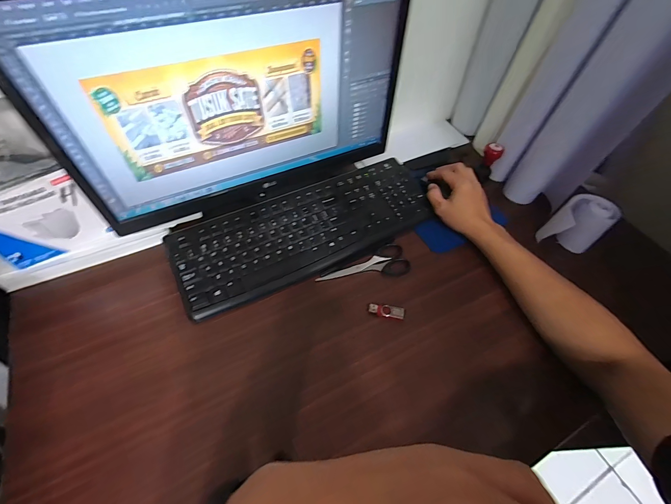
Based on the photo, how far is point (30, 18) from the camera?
25.0 centimetres

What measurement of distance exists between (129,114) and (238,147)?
0.411ft

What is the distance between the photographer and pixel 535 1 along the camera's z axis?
1.656 ft

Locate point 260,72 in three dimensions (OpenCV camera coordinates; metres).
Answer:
(-0.088, -0.211, 0.366)

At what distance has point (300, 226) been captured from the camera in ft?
1.703

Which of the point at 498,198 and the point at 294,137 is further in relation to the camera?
the point at 498,198

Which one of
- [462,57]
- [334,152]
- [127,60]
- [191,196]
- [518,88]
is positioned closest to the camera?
[127,60]

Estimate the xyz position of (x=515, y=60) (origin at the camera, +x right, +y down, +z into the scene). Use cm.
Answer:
(33.1, -35.2, 57.5)

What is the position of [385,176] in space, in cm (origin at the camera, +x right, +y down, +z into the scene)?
(9.5, -14.2, 58.9)

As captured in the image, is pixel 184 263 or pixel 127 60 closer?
pixel 127 60

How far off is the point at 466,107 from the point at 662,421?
626mm

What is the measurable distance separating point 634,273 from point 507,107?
0.755 meters

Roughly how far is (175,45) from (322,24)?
0.166 metres

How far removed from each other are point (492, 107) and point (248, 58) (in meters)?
0.521

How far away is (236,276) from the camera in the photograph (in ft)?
1.528

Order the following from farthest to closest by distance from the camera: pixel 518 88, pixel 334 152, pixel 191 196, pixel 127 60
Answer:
pixel 518 88 > pixel 334 152 > pixel 191 196 > pixel 127 60

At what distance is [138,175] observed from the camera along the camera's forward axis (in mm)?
380

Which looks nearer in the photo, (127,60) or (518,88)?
(127,60)

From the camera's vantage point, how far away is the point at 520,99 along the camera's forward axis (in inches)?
22.20

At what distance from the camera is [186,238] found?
48.6cm

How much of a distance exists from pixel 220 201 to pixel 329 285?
250 millimetres

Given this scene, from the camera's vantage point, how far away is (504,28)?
1.834ft

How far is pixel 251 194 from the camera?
570 millimetres
